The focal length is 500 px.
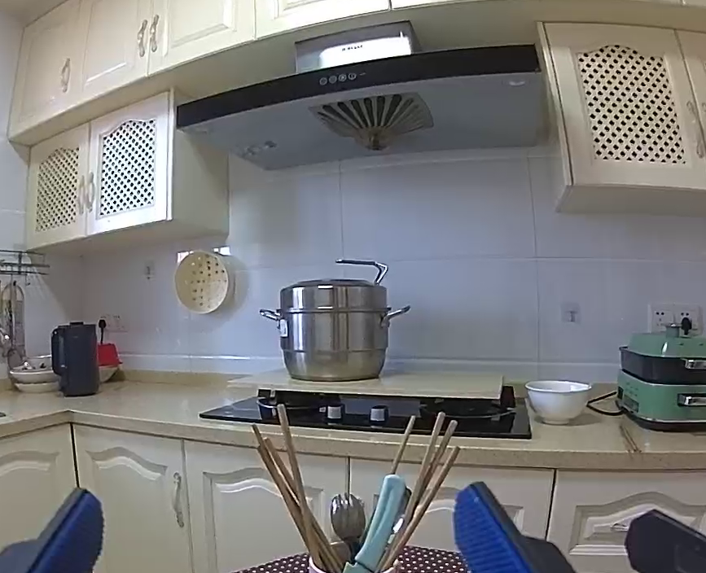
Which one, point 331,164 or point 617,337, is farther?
point 331,164

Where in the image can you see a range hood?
(362, 98)

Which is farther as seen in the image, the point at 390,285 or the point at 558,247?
the point at 390,285

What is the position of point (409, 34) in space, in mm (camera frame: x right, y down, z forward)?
(162, -646, 1167)

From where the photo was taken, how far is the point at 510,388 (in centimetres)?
117.4

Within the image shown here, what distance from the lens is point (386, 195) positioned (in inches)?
61.06

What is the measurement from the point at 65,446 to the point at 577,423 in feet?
4.30

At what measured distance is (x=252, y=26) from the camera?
1232 mm

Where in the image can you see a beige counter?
(127, 396)

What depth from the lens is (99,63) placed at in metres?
1.42

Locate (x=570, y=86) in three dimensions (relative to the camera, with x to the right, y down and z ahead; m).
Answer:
(0.543, -0.500, 1.085)

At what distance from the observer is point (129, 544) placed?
1124 millimetres

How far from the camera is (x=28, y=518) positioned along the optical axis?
0.99m

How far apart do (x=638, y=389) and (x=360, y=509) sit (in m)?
0.81

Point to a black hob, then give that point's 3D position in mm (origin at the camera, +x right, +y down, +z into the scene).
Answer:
(371, 416), at (43, 275, 1046)

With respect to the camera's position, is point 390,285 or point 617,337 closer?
point 617,337

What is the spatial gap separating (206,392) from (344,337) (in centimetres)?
53.7

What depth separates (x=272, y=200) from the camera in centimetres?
167.5

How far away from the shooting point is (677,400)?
0.86m

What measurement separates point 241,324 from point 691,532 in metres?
1.67
